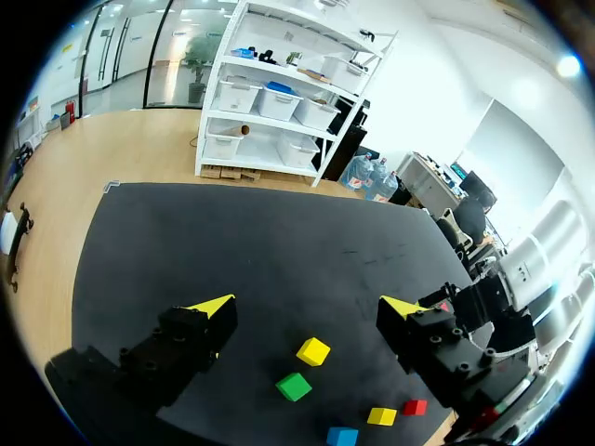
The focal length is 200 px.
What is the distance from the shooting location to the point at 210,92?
3.093ft

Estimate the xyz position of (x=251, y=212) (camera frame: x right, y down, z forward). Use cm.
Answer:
(-11.0, -2.9, 37.9)

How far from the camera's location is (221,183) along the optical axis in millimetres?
1480

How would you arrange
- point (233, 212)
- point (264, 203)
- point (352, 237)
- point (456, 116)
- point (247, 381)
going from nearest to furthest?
1. point (247, 381)
2. point (233, 212)
3. point (264, 203)
4. point (352, 237)
5. point (456, 116)

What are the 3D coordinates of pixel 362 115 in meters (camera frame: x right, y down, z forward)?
(0.565, -1.133, 1.704)

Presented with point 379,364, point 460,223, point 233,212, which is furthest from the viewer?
point 460,223

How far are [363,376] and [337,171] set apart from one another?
201.1 centimetres

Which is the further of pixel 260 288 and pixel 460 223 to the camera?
pixel 460 223

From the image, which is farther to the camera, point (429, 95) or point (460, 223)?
point (429, 95)

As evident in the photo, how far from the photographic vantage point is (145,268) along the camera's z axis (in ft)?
0.694

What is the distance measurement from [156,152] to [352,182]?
210.7cm

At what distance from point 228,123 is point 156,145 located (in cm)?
89.3

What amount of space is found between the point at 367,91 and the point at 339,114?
15.49 inches

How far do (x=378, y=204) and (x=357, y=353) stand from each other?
1.643 feet

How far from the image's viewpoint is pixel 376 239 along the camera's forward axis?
0.495 meters

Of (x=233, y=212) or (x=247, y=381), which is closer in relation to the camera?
(x=247, y=381)

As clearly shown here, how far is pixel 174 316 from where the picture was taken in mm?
60

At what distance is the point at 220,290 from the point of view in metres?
0.253

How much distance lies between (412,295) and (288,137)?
1666 millimetres

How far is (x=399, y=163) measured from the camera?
2.680 meters

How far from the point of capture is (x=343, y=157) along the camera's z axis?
1.916 meters

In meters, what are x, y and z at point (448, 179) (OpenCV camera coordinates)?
(2.002, -0.667, 2.172)

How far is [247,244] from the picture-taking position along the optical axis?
32.5 centimetres
